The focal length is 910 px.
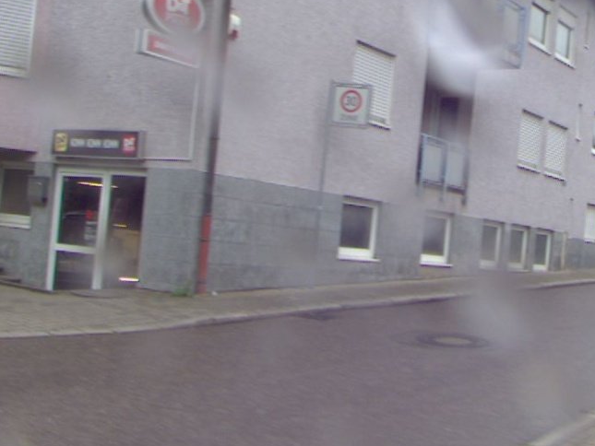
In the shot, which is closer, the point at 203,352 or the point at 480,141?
the point at 203,352

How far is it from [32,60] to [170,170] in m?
3.45

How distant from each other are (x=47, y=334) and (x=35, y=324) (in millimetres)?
401

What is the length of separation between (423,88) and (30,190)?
7117 millimetres

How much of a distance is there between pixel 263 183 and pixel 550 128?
10.5m

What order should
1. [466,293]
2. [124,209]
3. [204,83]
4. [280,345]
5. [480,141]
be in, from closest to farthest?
[280,345] → [204,83] → [466,293] → [480,141] → [124,209]

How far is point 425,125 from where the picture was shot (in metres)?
19.1

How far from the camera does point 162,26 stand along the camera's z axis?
1221 centimetres

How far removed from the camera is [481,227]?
19.0 meters

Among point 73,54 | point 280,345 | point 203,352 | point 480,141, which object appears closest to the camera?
point 203,352

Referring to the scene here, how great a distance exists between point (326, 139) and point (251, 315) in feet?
12.9

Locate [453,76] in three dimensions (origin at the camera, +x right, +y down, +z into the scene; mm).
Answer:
(3303, -2954, 18885)

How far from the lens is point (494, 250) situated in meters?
20.0

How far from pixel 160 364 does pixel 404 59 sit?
9.51m

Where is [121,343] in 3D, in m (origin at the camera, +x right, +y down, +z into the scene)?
(-1.77, 1.18, 9.56)

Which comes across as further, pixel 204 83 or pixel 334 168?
pixel 334 168

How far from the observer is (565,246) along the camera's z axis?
22.7m

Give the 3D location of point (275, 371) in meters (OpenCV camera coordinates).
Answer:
(-0.18, 1.28, 8.19)

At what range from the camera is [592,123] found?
2740 cm

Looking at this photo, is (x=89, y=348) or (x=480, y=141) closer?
(x=89, y=348)

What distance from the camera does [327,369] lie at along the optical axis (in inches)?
342

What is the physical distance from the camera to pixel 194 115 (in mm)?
12837

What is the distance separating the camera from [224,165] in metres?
13.1
